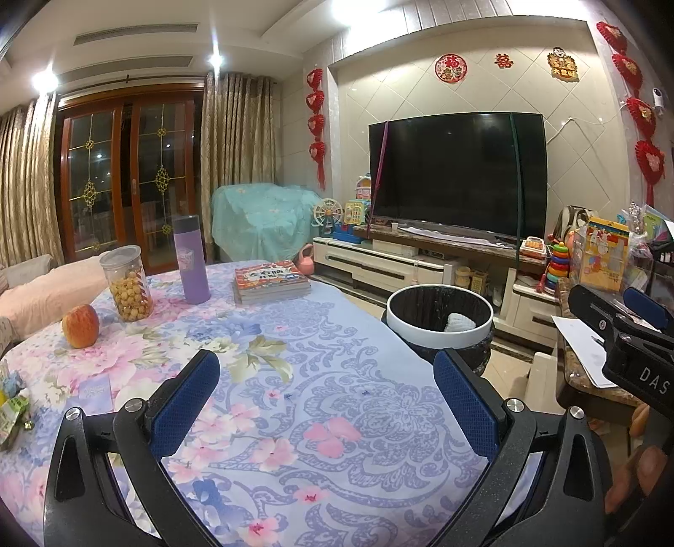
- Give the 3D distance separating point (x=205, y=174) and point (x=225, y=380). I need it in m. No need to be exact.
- about 2.6 meters
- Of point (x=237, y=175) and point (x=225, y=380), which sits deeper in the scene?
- point (x=237, y=175)
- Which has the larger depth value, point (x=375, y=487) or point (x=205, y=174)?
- point (x=205, y=174)
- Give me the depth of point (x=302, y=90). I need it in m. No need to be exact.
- about 2.3 meters
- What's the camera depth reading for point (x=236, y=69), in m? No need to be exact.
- about 2.1 meters
